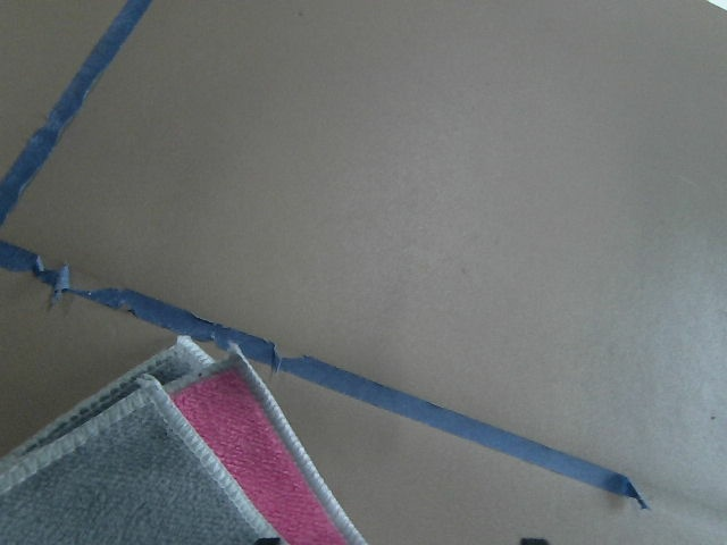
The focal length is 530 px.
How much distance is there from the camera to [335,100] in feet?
0.95

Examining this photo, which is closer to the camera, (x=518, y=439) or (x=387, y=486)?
(x=387, y=486)

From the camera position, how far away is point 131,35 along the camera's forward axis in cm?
26.3

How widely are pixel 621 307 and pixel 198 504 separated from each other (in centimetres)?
24.1

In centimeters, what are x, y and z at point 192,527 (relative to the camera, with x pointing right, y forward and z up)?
(-6.3, 19.3, -9.2)

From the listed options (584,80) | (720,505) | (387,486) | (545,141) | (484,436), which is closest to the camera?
(387,486)

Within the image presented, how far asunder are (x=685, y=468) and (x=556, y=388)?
0.08m

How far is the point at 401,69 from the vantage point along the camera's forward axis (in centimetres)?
31.1

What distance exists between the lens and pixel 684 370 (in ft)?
0.97

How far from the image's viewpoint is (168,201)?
0.788ft

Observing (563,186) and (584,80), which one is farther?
(584,80)

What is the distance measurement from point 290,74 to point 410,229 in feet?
0.35

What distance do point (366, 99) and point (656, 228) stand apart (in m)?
0.20

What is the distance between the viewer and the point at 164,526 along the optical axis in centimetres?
19.1

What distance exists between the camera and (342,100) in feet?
0.95

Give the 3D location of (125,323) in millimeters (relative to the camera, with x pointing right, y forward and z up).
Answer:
(-98, 217, -19)

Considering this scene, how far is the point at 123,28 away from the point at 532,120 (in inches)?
9.27

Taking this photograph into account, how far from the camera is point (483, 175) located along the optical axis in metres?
0.30

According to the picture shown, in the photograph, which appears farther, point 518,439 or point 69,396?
point 518,439

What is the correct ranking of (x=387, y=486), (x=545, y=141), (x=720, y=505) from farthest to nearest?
1. (x=545, y=141)
2. (x=720, y=505)
3. (x=387, y=486)

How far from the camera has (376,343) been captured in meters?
0.25

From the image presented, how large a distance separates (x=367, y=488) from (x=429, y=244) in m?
0.12

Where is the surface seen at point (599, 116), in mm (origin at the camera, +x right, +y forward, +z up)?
(155, 349, 105)
